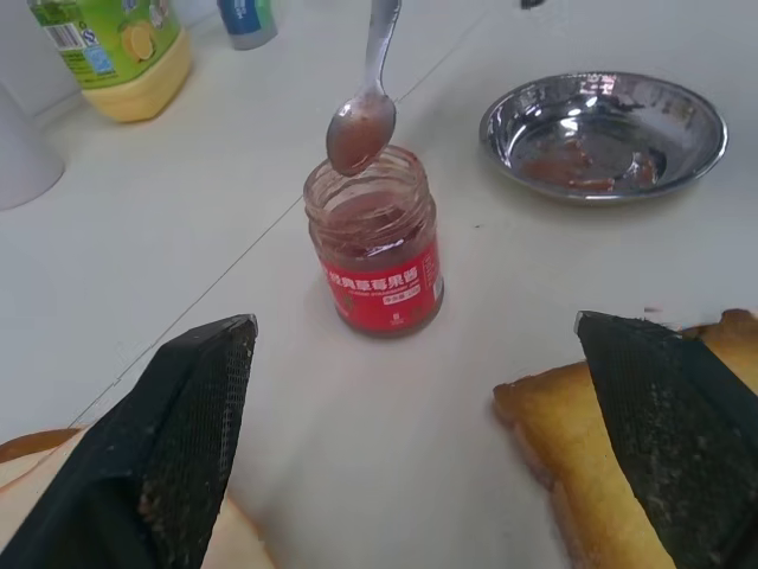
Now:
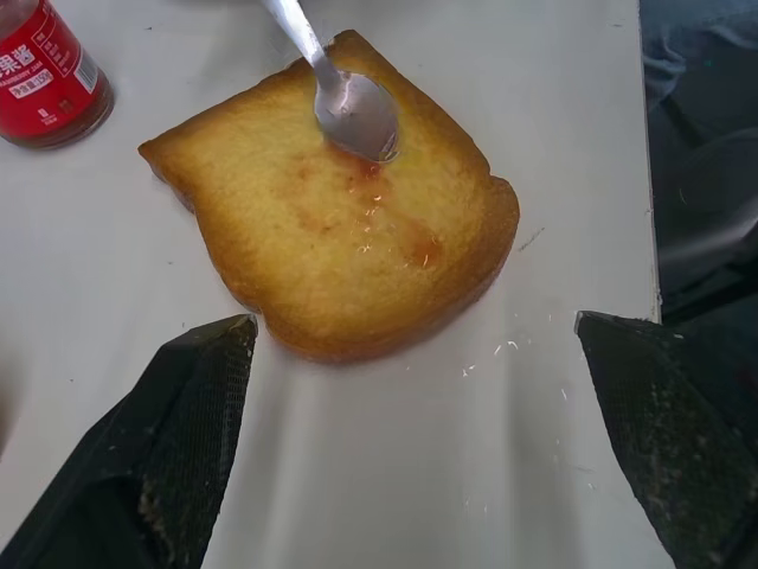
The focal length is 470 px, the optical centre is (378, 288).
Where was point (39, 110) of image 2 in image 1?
[394, 314]
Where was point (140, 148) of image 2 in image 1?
[495, 390]
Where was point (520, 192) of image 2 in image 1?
out of view
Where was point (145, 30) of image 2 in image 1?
[476, 234]
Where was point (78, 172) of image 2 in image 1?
[411, 377]
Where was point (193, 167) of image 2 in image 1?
[561, 440]
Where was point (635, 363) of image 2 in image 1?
on the gripper
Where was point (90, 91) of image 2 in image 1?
[435, 299]
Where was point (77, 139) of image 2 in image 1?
[411, 338]
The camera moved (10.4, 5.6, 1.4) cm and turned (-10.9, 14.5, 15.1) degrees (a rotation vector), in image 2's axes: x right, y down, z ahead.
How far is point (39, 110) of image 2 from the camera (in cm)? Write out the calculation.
Match in image 1: (394, 314)
Lens distortion: small
With the camera's turn undone = (394, 314) rotated by (10.9, -14.5, -15.1) degrees = (268, 235)
Parallax in x = 268 - 39 = 229 px
Pixels from centre = 268 - 378 = -110 px
Depth = (focal length × move right - pixels from centre × move ahead) / parallax = (470 × 10.4 - (-110) × 1.4) / 229 = (4888 - (-154)) / 229 = 5042 / 229 = 22.0 cm
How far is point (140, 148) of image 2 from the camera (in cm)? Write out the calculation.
Match in image 1: (495, 390)
Lens distortion: small
With the camera's turn undone = (495, 390) rotated by (10.9, -14.5, -15.1) degrees = (383, 281)
Parallax in x = 383 - 140 = 243 px
Pixels from centre = 383 - 378 = 5 px
Depth = (focal length × move right - pixels from centre × move ahead) / parallax = (470 × 10.4 - 5 × 1.4) / 243 = (4888 - 7) / 243 = 4881 / 243 = 20.1 cm
